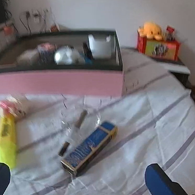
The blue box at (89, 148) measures 2 cm across.
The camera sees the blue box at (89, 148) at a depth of 18 cm.
